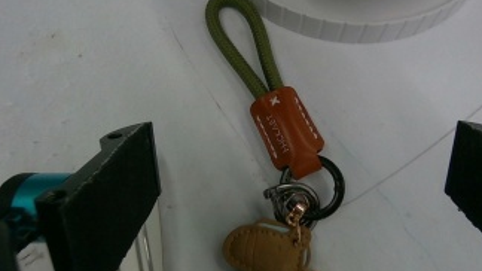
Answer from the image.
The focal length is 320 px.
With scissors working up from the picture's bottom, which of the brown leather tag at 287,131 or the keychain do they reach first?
the keychain
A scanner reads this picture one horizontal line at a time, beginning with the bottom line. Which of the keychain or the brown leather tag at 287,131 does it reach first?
the keychain
